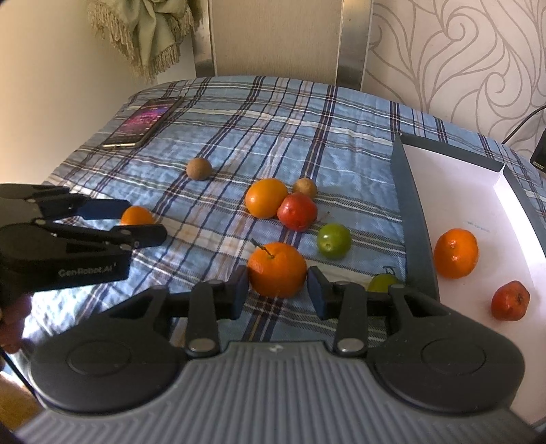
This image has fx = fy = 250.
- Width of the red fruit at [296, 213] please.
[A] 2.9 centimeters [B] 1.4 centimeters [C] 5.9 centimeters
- [A] 2.9 centimeters
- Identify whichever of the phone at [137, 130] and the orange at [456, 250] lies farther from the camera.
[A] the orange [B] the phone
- [B] the phone
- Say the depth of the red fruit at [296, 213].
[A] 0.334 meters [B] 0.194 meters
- [B] 0.194 meters
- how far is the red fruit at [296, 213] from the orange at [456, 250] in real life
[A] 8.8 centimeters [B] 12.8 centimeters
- [B] 12.8 centimeters
